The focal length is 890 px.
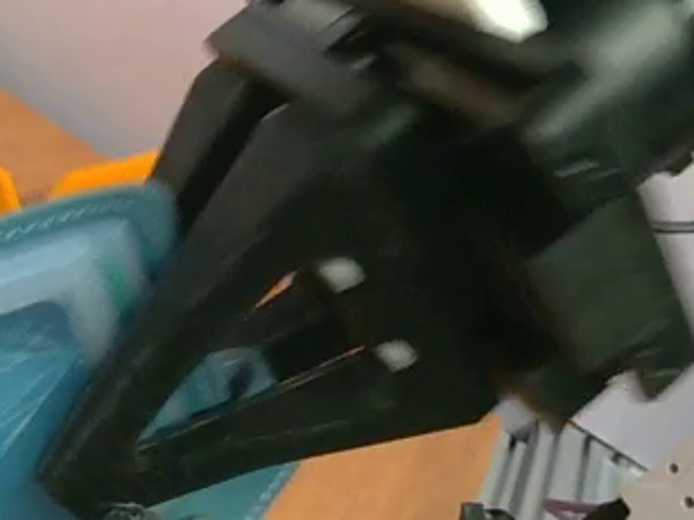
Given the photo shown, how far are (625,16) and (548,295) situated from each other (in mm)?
49

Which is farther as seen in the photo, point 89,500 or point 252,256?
point 89,500

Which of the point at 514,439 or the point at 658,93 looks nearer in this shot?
the point at 658,93

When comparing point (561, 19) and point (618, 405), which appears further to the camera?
point (618, 405)

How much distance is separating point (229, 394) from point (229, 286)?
0.040 m

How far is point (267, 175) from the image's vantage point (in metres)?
0.136

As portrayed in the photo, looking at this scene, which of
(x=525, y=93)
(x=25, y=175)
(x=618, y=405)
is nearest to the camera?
(x=525, y=93)

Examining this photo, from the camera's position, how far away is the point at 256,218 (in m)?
0.133

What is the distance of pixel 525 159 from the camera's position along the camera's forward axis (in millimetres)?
116

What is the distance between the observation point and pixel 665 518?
47.6 centimetres

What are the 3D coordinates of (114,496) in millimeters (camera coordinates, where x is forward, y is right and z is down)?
(157, -42, 42)

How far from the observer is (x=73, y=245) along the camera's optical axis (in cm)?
14.5

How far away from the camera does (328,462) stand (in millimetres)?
642

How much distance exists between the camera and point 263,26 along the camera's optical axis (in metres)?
0.164

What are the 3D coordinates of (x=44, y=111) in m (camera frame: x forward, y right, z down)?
(0.902, -0.315, -0.154)

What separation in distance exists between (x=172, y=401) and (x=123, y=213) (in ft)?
0.124

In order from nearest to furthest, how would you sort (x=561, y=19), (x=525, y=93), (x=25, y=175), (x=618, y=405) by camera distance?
(x=525, y=93) < (x=561, y=19) < (x=25, y=175) < (x=618, y=405)

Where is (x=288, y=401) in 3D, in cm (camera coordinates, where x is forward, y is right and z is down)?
(16.1, -1.1, 2.5)

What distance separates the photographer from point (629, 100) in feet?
0.471

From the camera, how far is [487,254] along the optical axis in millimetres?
136

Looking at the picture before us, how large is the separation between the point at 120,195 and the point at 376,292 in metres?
0.046

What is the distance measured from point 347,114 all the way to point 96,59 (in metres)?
0.792

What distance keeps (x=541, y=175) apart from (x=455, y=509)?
58.6 cm
